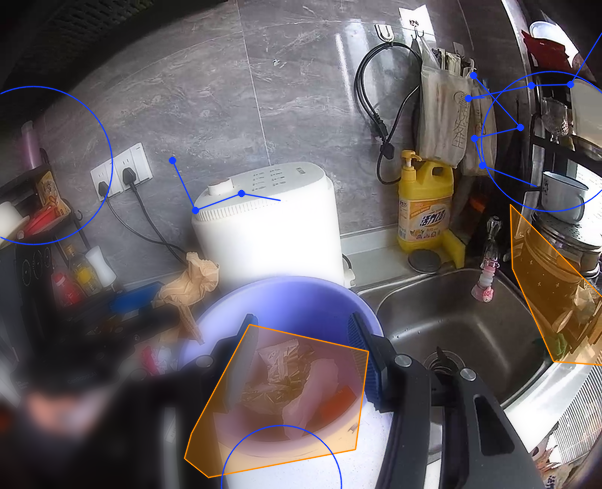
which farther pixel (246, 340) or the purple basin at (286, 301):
the purple basin at (286, 301)
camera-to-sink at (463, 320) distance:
48.2 centimeters
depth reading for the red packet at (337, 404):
21.8 centimeters
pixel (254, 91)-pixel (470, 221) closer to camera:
pixel (254, 91)
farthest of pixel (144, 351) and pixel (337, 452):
pixel (144, 351)
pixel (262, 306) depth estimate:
27.9 centimeters
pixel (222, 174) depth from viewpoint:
44.1 centimeters
